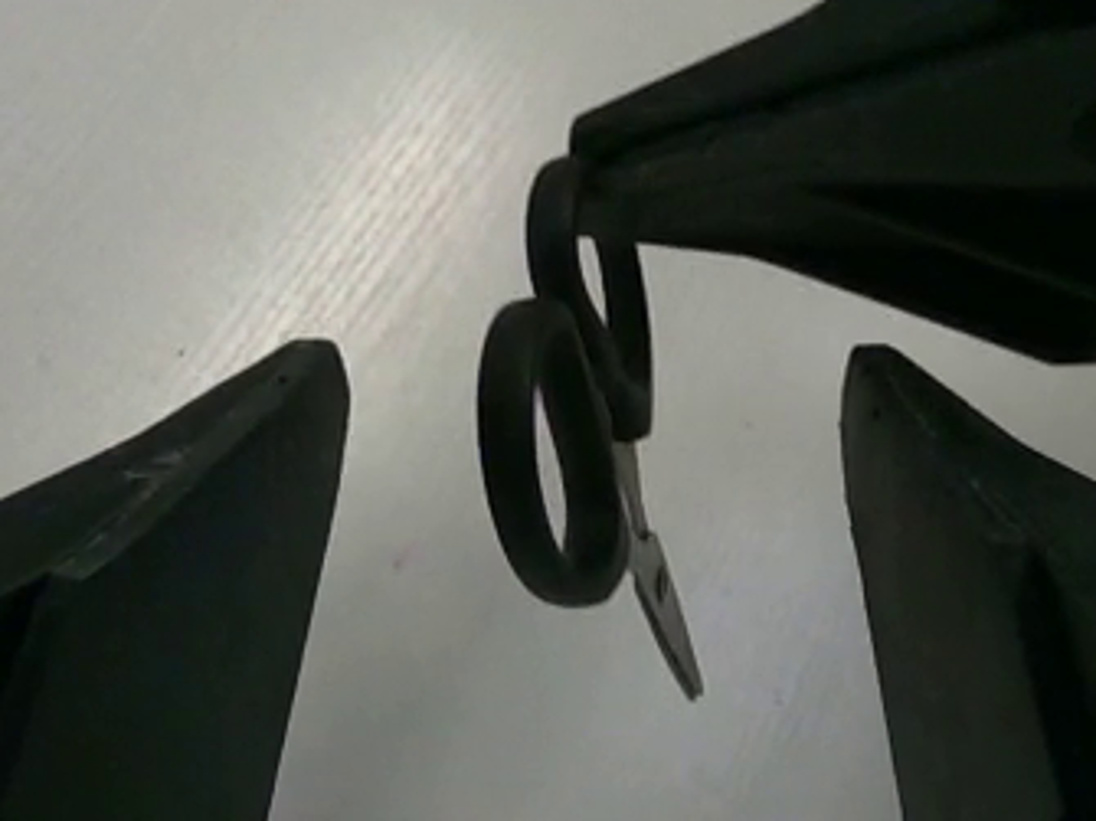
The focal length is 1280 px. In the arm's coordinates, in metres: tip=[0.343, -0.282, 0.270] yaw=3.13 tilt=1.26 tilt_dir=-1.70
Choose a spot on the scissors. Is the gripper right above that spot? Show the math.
Scissors: pixel (567, 358)
Where the gripper would land: (564, 386)
Gap right in the image ≈ 0.000 m
Gap up in the image ≈ 0.003 m
Image right, in the arm's axes = (cos(yaw), sin(yaw)) = (cos(3.13), sin(3.13)) = (-1.000, 0.012)
Image up, in the arm's axes = (-sin(yaw), cos(yaw)) = (-0.012, -1.000)
Move = gap right × image right + gap up × image up = 0.000 × (-1.000, 0.012) + 0.003 × (-0.012, -1.000) = (0.000, -0.003) m
Goal = tip + move = (0.343, -0.282) + (0.000, -0.003) = (0.343, -0.285) m
Distance to move = √(0.000² + (-0.003)²) = 0.003 m
Lined up (within 0.02 m)? 0.003 < 0.02, so yes
